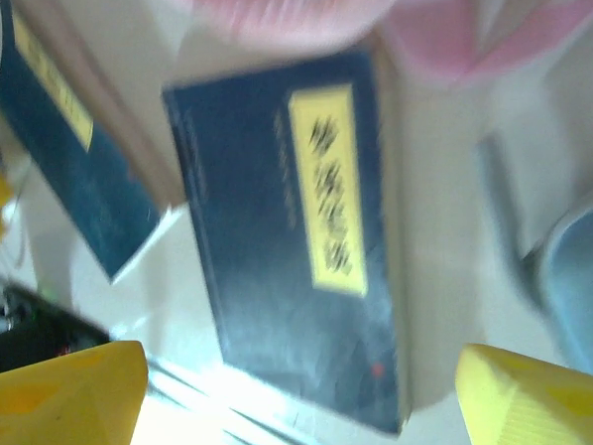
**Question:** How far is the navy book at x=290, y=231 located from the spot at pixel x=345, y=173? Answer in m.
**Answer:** 0.047 m

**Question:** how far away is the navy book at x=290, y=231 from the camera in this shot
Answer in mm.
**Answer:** 197 mm

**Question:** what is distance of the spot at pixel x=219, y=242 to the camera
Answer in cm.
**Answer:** 23.1 cm

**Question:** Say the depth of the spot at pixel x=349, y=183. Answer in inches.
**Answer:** 6.5 in

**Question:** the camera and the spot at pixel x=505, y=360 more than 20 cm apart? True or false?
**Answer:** false

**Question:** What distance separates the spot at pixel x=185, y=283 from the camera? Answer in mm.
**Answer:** 276 mm

